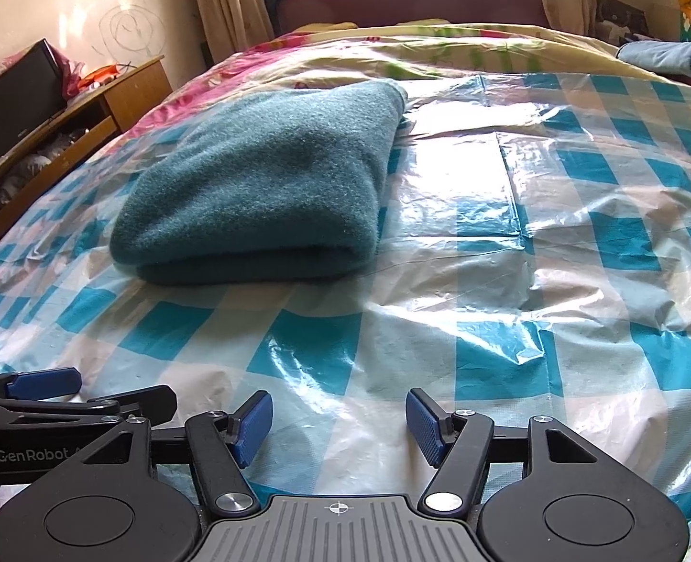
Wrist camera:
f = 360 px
Input: distance from the cloth located at [262, 182] to pixel [537, 338]? Roughly is fine. Answer in a sentence.
Output: It comes to 20 cm.
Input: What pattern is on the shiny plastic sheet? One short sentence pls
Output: It has a checkered pattern in blue and white.
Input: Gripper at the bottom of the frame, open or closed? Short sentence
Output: The gripper is open.
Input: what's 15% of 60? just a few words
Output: It's 9
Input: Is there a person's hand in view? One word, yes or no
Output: No
